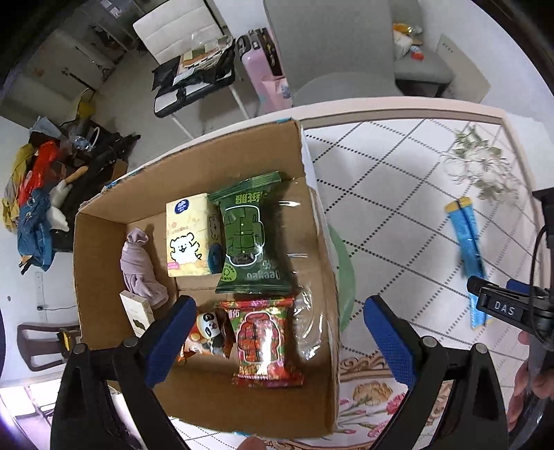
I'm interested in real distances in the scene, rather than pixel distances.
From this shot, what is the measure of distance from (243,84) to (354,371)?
157.9 cm

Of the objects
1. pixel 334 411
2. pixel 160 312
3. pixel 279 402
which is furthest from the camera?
pixel 160 312

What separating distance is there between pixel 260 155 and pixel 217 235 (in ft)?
0.341

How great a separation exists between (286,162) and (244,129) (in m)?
0.064

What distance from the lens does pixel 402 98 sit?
235mm

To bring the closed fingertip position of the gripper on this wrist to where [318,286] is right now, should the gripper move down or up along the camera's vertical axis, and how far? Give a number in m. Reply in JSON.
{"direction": "down", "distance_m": 0.021}

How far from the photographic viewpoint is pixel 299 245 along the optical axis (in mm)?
237

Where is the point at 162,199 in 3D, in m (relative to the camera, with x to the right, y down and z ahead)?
(-0.152, -0.047, 0.246)

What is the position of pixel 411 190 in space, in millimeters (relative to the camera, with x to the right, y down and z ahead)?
(163, -55, 221)

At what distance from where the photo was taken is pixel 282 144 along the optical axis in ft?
0.579

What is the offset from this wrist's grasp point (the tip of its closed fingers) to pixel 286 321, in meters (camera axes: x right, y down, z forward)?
(0.007, 0.054, 0.075)

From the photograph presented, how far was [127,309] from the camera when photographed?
0.754 ft

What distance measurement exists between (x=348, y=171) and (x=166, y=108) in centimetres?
94.2

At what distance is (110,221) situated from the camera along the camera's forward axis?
0.274 metres

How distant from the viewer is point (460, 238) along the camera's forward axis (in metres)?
0.191

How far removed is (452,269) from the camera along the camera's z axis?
0.196m

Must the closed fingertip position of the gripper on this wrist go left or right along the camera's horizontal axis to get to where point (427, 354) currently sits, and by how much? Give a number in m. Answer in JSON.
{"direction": "right", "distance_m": 0.057}

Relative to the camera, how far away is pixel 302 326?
0.731 ft

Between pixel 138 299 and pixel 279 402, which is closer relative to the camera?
pixel 279 402

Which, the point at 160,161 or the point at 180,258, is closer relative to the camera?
the point at 160,161

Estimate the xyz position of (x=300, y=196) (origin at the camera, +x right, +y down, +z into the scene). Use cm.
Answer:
(2.5, -4.5, 24.3)

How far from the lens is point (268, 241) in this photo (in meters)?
0.213

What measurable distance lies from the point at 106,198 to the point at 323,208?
0.911 feet

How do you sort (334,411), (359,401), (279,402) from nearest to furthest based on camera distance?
(334,411)
(279,402)
(359,401)

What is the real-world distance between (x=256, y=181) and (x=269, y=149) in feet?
0.152

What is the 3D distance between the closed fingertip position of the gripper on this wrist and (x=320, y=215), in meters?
0.054

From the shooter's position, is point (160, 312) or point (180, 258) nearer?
point (180, 258)
